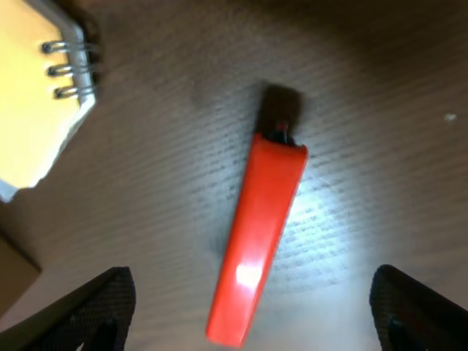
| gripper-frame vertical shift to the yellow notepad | up by 3.5 centimeters |
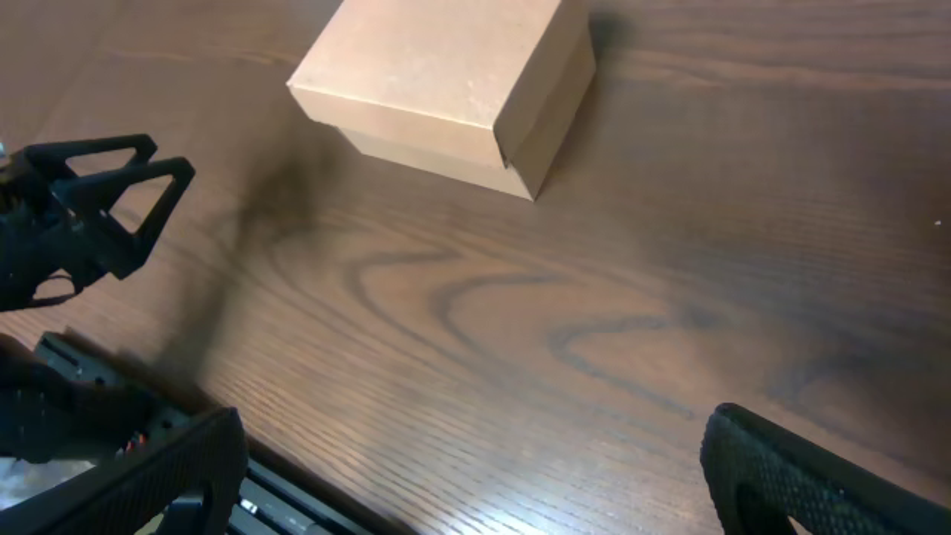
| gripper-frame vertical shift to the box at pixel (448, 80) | up by 5.0 centimeters |
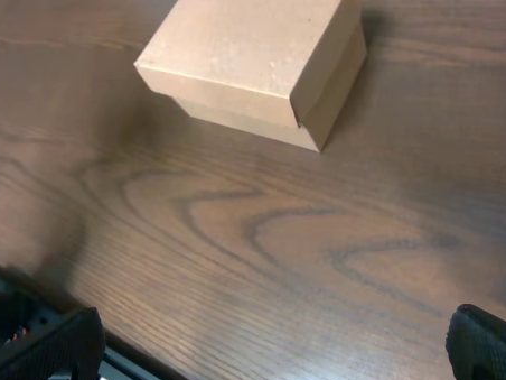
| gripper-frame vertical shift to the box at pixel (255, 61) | up by 5.0 centimeters |
